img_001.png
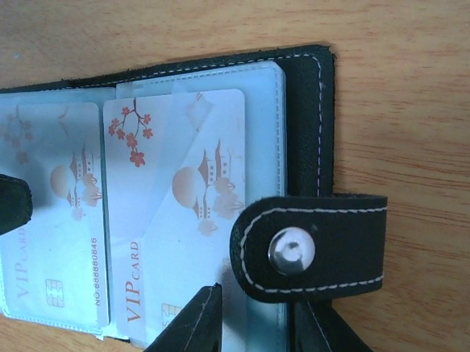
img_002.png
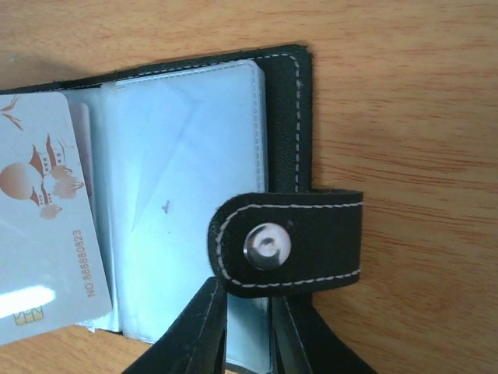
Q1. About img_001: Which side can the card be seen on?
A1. Left

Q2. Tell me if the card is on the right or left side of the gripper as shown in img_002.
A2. Left

